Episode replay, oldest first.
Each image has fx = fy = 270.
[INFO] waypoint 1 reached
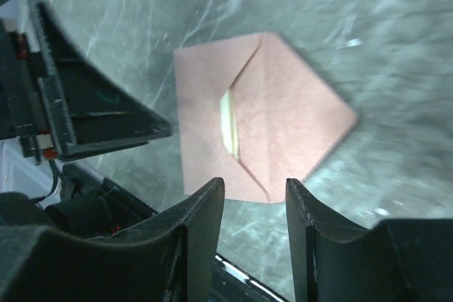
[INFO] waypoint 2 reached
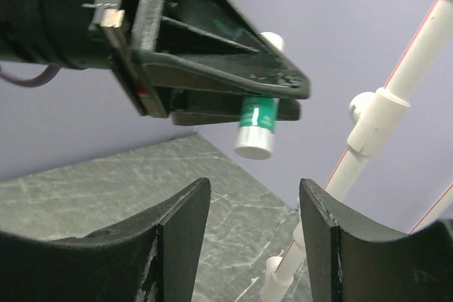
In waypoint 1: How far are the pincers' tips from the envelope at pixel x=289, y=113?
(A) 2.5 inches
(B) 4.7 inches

(B) 4.7 inches

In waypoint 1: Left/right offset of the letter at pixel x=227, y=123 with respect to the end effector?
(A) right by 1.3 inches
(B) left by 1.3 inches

(B) left by 1.3 inches

